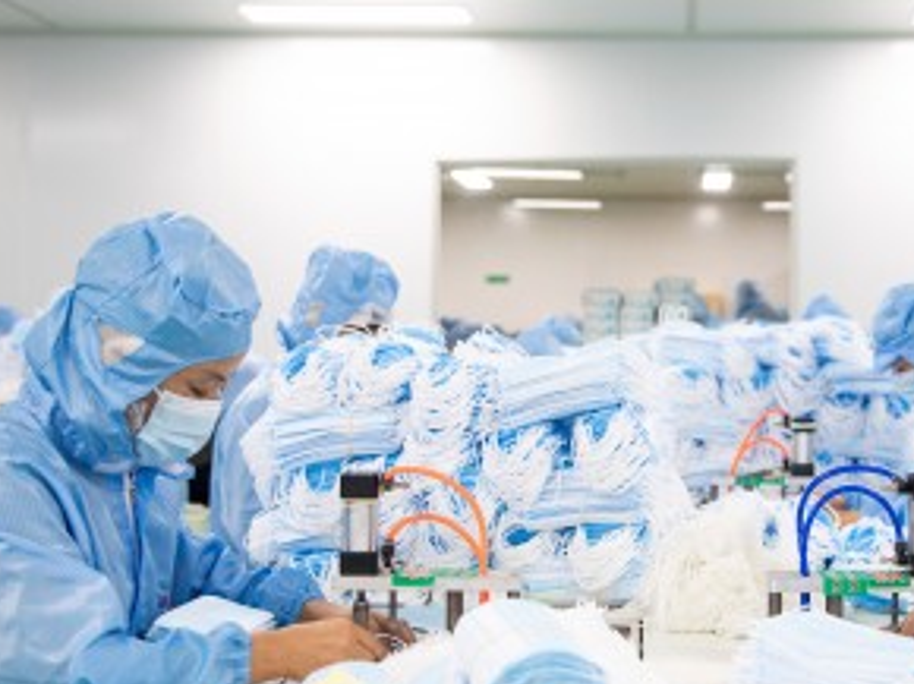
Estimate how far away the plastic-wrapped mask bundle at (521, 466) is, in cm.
234.3
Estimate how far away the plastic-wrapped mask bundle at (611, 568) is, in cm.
236.9
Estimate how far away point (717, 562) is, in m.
2.373
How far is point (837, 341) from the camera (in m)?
3.480
